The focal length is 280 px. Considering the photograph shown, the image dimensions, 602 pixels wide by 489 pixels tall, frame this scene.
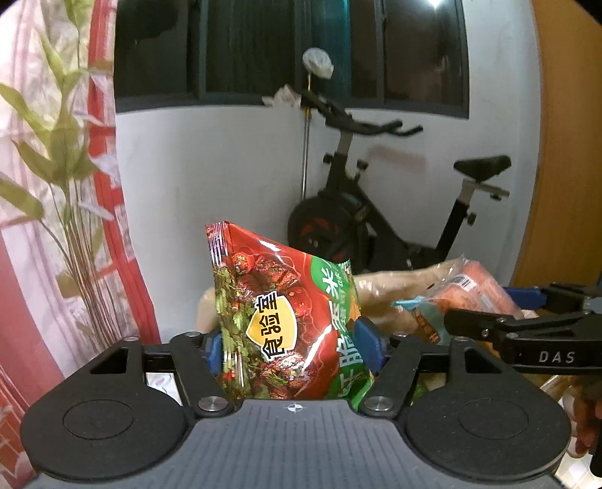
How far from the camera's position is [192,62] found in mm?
1011

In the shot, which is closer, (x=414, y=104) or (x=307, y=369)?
(x=307, y=369)

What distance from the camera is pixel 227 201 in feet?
4.004

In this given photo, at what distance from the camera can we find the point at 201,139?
3.399 feet

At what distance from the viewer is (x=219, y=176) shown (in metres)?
1.160

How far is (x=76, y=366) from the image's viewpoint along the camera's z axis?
15.16 inches

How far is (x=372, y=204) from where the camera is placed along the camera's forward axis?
1.190 meters

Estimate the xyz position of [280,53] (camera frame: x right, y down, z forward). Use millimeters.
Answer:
(-88, -1206, 1373)

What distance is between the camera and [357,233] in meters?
1.256

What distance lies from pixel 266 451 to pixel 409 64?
1.612 m

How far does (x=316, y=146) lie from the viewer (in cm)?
155.9

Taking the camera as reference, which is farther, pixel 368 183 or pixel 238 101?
pixel 368 183

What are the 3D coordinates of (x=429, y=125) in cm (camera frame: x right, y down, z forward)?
(62.9, -60.5, 111.5)

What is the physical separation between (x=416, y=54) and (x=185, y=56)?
1.146m

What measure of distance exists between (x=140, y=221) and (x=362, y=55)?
1.475 m

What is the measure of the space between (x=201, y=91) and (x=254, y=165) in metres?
0.448
